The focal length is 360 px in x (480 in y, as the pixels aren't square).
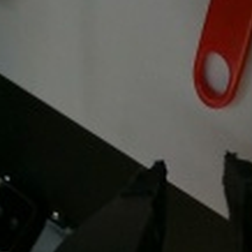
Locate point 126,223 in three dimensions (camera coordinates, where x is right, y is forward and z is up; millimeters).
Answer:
(0, 95, -19)

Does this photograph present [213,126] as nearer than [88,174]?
Yes

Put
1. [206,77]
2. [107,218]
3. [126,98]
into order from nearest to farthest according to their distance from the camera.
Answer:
[107,218] < [206,77] < [126,98]

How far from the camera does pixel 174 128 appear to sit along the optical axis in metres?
0.21

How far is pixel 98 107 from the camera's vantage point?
0.23 meters

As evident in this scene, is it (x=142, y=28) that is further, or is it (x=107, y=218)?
(x=142, y=28)

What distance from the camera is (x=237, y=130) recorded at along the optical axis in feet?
0.60

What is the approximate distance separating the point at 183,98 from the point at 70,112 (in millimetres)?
89

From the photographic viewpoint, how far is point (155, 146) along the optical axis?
0.22 m

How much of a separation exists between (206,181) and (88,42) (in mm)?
92

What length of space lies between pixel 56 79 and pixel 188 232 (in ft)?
0.38

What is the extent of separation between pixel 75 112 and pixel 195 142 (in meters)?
0.09

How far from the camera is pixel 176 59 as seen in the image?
187mm

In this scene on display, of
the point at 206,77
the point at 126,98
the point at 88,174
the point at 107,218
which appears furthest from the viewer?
the point at 88,174

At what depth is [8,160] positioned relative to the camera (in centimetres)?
32.6

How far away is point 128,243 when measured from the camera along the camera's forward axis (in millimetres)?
86

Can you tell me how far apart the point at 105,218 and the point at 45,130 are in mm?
188

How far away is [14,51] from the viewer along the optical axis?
26.1 cm

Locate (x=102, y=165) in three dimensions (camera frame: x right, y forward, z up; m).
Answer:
(-0.015, 0.257, -0.021)

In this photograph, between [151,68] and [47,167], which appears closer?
[151,68]

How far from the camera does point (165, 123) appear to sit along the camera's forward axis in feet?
0.69

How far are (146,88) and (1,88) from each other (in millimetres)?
135

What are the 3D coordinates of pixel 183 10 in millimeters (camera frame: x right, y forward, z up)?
(28, 175, 42)
